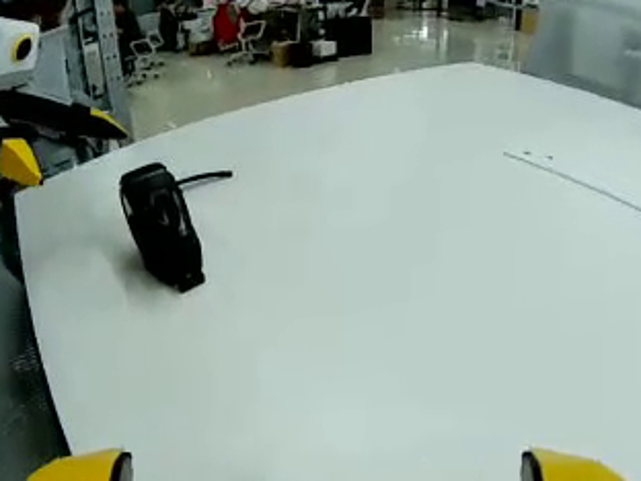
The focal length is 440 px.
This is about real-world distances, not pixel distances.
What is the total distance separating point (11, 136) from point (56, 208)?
24.9 cm

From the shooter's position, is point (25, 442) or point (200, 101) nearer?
point (25, 442)

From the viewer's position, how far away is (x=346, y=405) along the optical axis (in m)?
0.243

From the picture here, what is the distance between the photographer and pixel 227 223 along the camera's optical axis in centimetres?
42.9

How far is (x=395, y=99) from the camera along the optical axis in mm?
791

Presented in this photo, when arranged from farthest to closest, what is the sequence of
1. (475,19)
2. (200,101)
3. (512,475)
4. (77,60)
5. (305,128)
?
(475,19), (200,101), (77,60), (305,128), (512,475)

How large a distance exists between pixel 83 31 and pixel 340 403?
1.652m

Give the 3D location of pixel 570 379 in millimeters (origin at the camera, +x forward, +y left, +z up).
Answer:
(241, -164, -90)

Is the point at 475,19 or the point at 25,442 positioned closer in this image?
the point at 25,442

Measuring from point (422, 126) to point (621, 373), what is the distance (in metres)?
0.496

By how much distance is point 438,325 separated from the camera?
0.295 meters

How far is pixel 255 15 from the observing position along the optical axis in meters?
4.658

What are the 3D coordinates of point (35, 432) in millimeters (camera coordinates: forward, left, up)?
(235, 201, -132)

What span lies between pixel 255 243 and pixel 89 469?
12.11 inches

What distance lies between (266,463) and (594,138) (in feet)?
2.326

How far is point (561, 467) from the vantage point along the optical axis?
0.092 m

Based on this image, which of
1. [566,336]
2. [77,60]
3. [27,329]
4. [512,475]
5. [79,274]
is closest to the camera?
[512,475]

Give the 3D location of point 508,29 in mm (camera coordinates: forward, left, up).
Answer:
(5014, -2531, 2885)

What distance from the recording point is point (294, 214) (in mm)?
434

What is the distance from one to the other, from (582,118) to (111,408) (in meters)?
0.879

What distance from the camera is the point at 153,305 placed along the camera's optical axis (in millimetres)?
327

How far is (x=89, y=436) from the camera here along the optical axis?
22.2 centimetres

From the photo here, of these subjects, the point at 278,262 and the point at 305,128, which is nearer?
the point at 278,262
